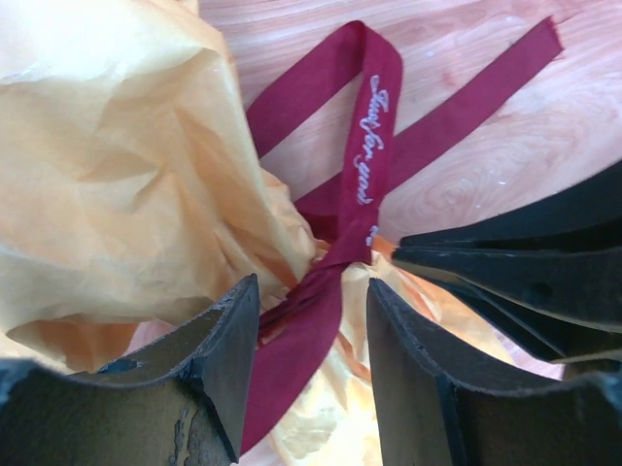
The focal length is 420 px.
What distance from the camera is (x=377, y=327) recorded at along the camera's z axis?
0.12 meters

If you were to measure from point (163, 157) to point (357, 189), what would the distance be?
0.10 meters

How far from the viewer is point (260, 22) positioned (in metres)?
0.21

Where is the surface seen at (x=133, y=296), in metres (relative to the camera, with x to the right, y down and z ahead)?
(-0.042, 0.015, 0.098)

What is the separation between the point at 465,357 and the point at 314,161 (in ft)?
0.52

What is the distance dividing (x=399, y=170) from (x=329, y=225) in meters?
0.06

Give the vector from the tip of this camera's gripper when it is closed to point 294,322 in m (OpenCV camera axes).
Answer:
(-0.007, 0.015, 0.007)

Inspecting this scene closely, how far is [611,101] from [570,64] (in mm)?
48

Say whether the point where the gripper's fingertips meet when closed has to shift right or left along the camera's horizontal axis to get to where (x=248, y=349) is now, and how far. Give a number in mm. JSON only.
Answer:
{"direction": "left", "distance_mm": 18}

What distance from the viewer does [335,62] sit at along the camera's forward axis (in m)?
0.23

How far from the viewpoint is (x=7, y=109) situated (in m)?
0.08

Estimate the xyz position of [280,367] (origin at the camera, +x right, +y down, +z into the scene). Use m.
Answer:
(-0.011, 0.048, 0.151)

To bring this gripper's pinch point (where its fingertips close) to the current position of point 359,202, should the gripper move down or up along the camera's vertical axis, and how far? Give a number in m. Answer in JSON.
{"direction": "up", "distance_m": 0.033}

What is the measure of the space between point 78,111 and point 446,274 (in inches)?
5.34

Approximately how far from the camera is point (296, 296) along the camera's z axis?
0.15 metres

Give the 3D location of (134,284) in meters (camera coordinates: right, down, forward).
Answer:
(-0.041, 0.012, 0.099)

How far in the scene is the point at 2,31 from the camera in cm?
8.2

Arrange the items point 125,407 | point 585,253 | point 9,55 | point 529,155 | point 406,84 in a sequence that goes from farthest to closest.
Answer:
point 529,155 > point 406,84 > point 585,253 > point 9,55 > point 125,407

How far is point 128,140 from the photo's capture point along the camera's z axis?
0.324 ft

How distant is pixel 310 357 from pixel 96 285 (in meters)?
0.09

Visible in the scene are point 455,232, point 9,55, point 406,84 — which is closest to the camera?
point 9,55

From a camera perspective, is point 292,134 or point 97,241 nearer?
point 97,241

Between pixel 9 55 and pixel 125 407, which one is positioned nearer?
pixel 125 407

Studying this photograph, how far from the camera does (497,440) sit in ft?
0.17

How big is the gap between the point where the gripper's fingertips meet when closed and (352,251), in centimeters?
2.7

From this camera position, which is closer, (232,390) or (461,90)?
(232,390)

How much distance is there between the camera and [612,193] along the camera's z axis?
114 mm
